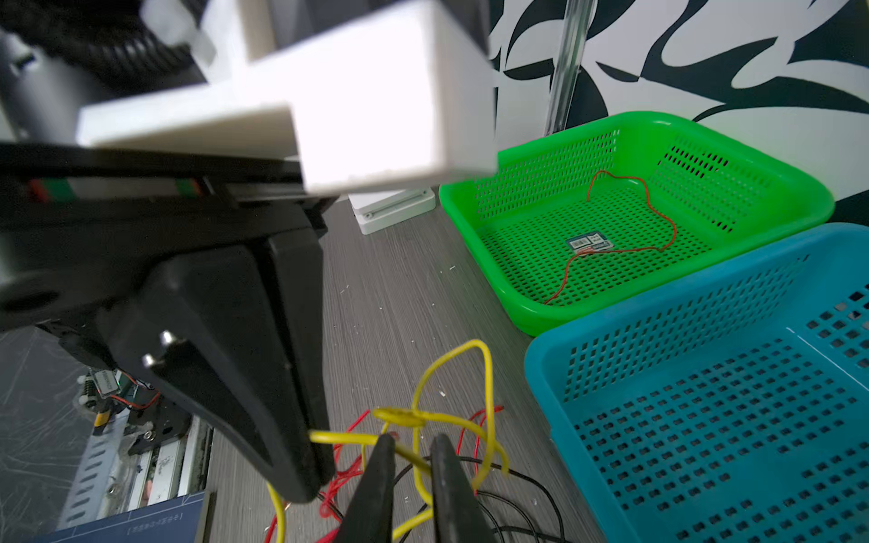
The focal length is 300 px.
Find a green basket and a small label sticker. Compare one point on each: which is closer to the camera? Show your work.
Green basket: pixel (737, 200), depth ~ 38.3 cm
Small label sticker: pixel (589, 242), depth ~ 43.0 cm
Comparison: 38.3 < 43.0
Closer: green basket
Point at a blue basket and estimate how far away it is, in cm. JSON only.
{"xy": [701, 391], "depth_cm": 29.5}
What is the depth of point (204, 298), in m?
0.077
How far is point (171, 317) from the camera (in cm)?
7.8
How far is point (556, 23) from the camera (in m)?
0.568
